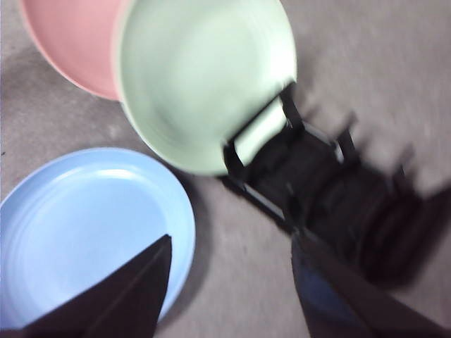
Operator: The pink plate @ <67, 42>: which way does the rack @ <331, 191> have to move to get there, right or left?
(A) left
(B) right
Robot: (A) left
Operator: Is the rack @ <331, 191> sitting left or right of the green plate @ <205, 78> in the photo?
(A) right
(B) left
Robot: (A) right
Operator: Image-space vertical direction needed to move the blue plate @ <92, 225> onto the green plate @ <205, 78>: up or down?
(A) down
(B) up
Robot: (B) up
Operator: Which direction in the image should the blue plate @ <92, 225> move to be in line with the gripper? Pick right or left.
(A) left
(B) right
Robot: (B) right
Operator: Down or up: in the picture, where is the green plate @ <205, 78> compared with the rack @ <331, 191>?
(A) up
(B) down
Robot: (A) up
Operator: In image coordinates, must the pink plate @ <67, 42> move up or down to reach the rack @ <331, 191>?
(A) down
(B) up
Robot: (A) down
